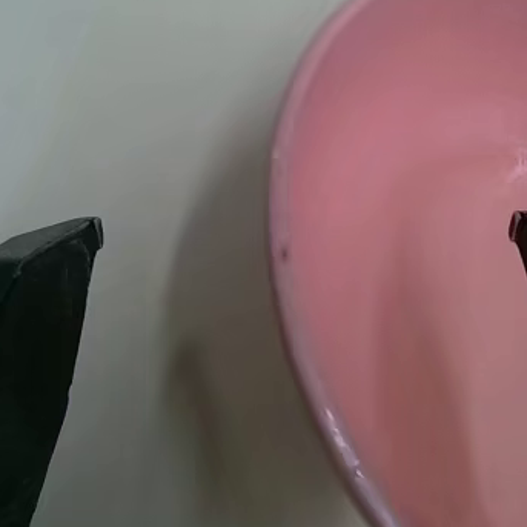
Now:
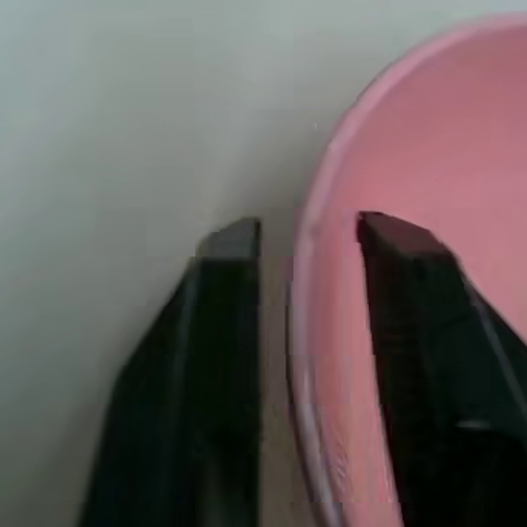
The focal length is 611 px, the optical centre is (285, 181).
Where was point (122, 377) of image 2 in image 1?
on the gripper
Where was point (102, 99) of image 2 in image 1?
[244, 201]
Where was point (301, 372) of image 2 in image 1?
moved
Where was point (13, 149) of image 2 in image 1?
[154, 269]
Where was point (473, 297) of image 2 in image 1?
on the gripper
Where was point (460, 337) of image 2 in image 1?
on the gripper
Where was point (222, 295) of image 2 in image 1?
on the gripper
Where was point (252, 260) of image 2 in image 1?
on the gripper
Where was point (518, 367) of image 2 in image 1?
on the gripper
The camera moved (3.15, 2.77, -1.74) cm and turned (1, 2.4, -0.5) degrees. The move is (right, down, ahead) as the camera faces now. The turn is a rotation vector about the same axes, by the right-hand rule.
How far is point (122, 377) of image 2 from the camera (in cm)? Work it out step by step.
Same point in image 1: it moves with the camera, so can't triangulate
Depth by eye ≈ 6.5 cm
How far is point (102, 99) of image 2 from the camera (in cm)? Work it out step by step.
Same point in image 1: (244, 201)
Lens distortion: small
Without the rotation = (244, 201) rotated by (-1, -2.4, 0.5) degrees = (218, 211)
Shift in x = 218 − 102 = 116 px
Pixels from centre = 218 − 285 = -67 px
Depth = (focal length × move right − pixels from centre × move ahead) / shift = (611 × 3.15 − (-67) × (-1.74)) / 116 = (1924.65 − 116.58) / 116 = 1808.07 / 116 = 15.6 cm
